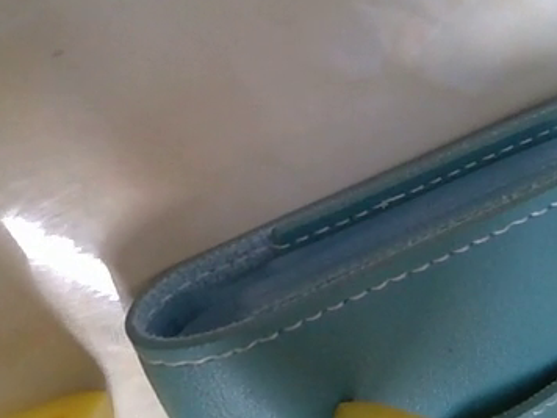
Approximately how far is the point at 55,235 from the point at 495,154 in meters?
0.062

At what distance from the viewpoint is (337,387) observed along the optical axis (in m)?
0.086

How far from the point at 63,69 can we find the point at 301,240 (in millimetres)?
39

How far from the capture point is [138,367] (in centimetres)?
9.2

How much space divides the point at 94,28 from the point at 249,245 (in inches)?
1.38

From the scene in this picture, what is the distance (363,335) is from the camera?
0.271 ft

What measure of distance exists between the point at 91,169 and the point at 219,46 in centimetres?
2.0

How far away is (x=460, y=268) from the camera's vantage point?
0.084 meters

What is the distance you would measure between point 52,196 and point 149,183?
12 mm

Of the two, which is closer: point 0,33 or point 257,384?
point 0,33

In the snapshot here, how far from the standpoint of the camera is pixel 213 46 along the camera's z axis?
0.068 metres

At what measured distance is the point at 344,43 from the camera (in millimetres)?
75

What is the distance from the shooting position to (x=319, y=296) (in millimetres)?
77

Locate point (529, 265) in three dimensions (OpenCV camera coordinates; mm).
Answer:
(35, 8, 90)

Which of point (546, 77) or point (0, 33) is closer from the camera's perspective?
point (0, 33)

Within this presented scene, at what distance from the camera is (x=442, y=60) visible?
0.084 meters

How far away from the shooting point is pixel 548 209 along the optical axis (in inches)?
3.34

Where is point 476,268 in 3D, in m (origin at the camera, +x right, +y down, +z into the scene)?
(0.026, 0.008, 0.085)

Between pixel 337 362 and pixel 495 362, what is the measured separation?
3.0 cm

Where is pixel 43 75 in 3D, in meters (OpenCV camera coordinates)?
(-0.024, -0.014, 0.061)

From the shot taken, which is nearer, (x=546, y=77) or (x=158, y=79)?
(x=158, y=79)
